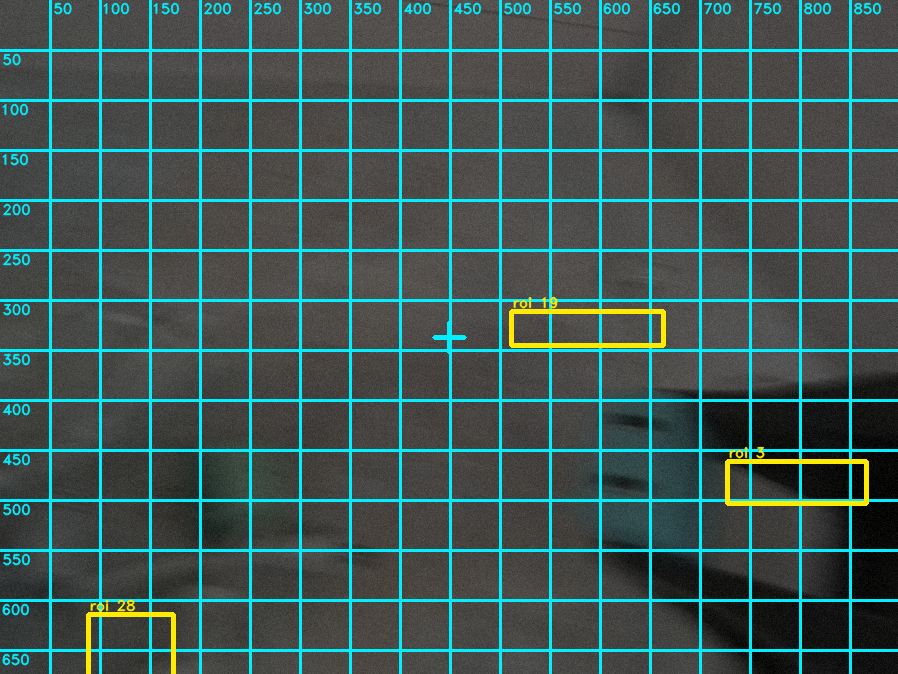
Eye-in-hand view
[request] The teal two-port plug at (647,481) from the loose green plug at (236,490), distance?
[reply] approx. 232 mm
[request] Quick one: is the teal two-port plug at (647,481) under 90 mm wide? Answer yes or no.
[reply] yes
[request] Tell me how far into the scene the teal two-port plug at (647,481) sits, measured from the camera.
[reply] approx. 181 mm
